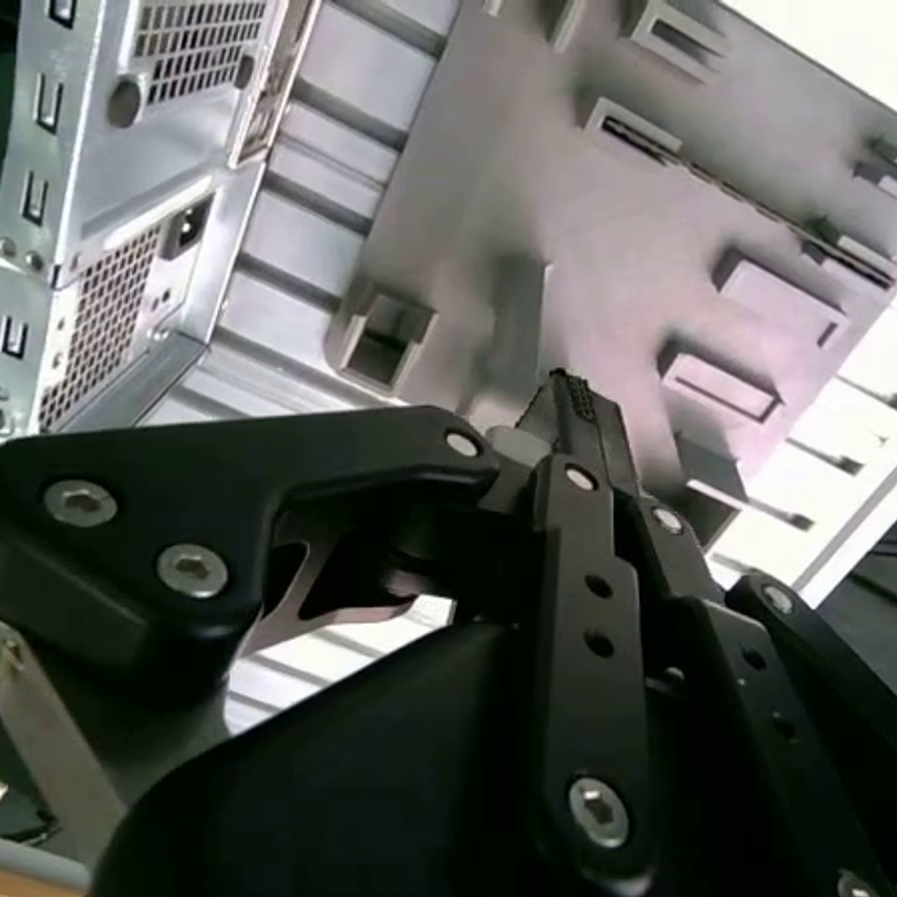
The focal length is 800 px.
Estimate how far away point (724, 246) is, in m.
0.338
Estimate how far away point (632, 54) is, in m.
0.302
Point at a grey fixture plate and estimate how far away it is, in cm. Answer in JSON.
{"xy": [506, 190], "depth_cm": 33.1}
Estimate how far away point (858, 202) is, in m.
0.327
